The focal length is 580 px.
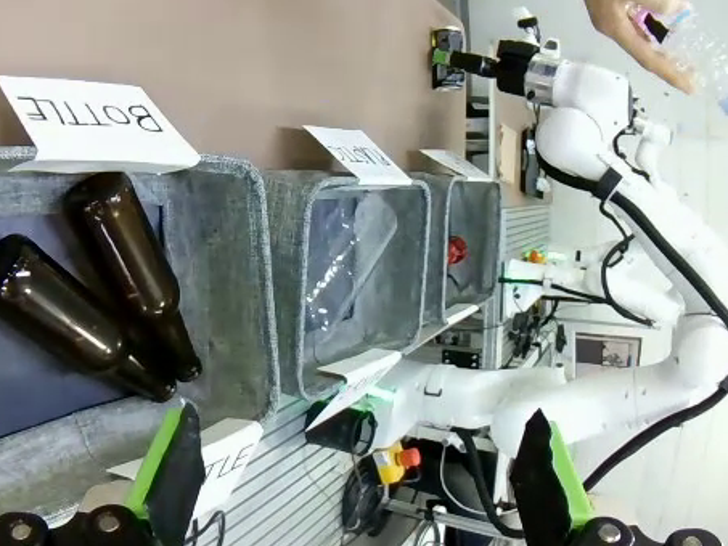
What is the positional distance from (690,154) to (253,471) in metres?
3.29

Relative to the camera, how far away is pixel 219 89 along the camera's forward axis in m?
0.54

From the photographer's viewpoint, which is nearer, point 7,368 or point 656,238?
point 7,368

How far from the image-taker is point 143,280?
41.4 cm

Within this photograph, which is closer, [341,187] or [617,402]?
[341,187]

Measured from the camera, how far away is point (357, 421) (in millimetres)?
992

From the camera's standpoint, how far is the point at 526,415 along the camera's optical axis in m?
0.94

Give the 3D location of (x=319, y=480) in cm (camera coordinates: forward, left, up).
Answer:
(104.3, 8.1, -39.0)

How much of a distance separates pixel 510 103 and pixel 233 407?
1.88m

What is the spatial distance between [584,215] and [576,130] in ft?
8.48

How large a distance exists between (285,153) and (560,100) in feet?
1.56

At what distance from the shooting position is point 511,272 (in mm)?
2110

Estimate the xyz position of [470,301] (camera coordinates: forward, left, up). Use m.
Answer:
(1.026, -0.189, -0.049)

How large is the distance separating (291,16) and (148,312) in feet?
1.30

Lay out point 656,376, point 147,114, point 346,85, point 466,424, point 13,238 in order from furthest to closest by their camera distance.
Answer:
point 466,424, point 656,376, point 346,85, point 147,114, point 13,238

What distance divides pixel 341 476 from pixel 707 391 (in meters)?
0.70

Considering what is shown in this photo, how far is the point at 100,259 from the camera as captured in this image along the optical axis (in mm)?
397

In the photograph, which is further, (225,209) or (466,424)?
(466,424)

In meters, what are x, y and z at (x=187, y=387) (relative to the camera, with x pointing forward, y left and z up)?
(0.507, 0.160, -0.105)

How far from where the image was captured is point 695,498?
3388 mm

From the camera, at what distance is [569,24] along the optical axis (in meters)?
3.33

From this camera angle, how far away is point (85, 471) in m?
0.39

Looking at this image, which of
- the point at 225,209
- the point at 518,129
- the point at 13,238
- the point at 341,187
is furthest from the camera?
the point at 518,129
